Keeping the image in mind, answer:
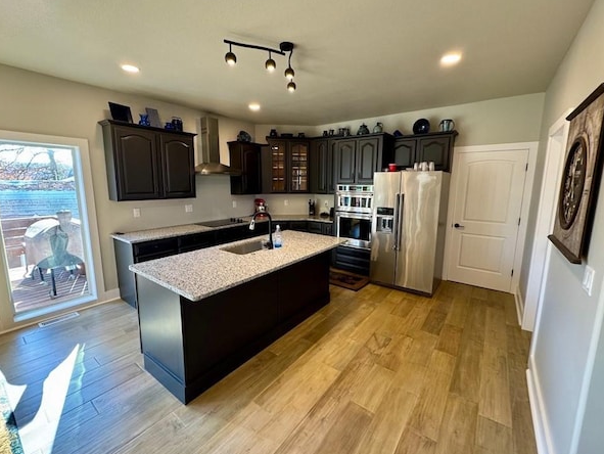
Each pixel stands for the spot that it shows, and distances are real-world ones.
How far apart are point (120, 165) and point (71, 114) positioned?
0.73m

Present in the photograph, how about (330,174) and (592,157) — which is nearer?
(592,157)

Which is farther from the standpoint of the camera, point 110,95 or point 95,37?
point 110,95

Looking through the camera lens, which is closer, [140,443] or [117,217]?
[140,443]

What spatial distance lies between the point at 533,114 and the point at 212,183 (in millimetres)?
4748

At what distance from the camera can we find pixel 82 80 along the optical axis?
296 cm

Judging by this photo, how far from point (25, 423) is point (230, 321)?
1.41 m

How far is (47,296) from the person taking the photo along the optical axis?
10.5ft

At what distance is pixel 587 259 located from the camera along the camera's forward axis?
1309 millimetres

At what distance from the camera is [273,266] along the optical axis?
7.15ft

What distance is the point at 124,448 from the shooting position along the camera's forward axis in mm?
1596

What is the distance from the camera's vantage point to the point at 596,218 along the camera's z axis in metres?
1.24

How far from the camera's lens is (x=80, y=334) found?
2750 millimetres

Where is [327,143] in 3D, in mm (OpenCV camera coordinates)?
(469, -1541, 4855)

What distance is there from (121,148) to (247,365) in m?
2.89

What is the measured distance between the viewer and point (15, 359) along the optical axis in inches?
93.2

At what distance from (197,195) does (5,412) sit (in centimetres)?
313

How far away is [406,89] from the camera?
3237mm

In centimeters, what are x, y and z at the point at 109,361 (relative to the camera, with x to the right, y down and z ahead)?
(-170, 119, 235)

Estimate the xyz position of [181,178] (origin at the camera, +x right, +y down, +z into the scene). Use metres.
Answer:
(-1.75, -0.71, 3.81)

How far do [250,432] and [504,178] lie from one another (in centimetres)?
423

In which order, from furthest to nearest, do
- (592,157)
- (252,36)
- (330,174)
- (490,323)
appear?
(330,174) > (490,323) > (252,36) > (592,157)

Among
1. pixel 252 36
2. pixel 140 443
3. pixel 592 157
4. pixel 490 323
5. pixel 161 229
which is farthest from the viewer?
pixel 161 229
